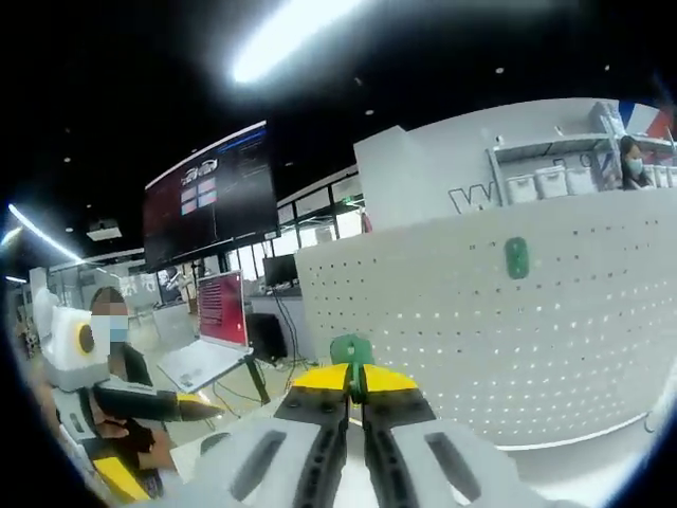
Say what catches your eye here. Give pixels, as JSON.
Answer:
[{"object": "small green hook", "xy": [351, 350]}]

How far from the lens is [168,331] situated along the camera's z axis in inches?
110.58

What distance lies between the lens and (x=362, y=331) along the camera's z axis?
1.086 ft

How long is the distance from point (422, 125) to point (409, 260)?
9.723ft

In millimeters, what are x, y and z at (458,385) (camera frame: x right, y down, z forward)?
(145, 172, 246)

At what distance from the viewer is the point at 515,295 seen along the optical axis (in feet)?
0.647

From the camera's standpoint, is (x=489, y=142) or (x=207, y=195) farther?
(x=489, y=142)

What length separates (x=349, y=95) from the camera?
6.280ft

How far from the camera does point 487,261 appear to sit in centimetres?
21.5

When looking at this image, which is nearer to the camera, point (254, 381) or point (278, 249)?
point (254, 381)

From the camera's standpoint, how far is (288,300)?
2.454m

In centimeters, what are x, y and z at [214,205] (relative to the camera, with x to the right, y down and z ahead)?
(-39.5, -15.5, 53.9)

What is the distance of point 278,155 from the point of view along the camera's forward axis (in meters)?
2.920

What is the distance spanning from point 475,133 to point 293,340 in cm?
326.1

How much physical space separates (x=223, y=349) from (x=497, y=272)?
74.8cm

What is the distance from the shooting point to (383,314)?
0.304 meters

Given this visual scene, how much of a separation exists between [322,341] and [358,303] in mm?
123

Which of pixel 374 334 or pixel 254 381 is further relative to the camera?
pixel 254 381
